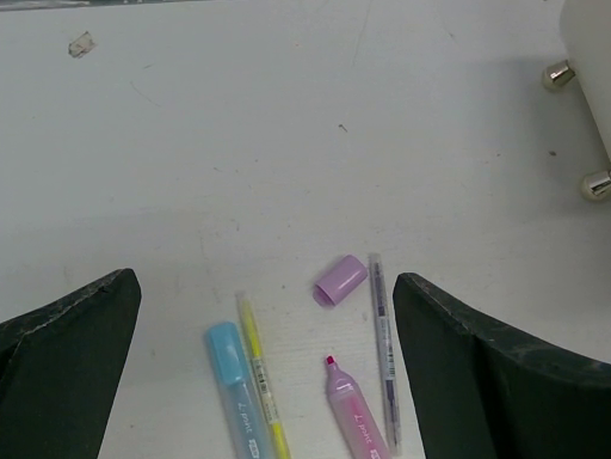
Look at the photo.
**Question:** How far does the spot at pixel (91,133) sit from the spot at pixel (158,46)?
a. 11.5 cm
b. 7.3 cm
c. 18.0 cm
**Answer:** a.

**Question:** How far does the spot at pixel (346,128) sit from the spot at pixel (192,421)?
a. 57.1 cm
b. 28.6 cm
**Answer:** b.

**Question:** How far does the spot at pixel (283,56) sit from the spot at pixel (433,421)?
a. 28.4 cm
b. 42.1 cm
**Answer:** b.

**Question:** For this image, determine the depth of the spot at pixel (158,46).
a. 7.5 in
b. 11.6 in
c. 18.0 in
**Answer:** c.

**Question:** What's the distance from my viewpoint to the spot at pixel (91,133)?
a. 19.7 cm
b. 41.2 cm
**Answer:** b.

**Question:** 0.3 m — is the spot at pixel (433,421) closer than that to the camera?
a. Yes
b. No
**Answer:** a.

